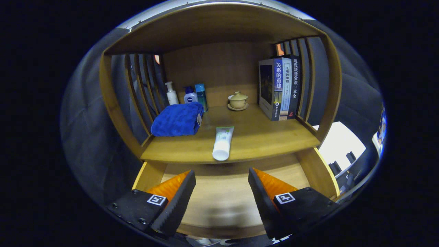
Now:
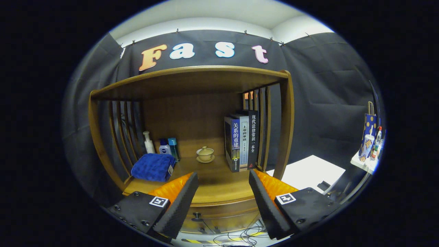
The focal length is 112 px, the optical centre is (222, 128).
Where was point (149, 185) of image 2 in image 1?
[173, 142]
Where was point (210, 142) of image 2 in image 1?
[242, 88]
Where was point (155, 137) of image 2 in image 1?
[179, 86]
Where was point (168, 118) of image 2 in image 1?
[194, 65]
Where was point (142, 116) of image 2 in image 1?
[162, 67]
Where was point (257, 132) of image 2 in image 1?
[299, 77]
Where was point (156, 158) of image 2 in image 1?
[181, 108]
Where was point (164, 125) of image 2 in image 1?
[189, 73]
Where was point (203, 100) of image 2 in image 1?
[234, 46]
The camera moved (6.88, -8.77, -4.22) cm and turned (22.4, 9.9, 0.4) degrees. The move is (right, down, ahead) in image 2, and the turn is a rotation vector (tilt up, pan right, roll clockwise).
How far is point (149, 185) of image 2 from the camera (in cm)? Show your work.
In image 1: (173, 142)
Lens distortion: too large to triangulate
Depth ≈ 31.1 cm
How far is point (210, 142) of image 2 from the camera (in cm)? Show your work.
In image 1: (242, 88)
Lens distortion: too large to triangulate
Depth ≈ 60.0 cm
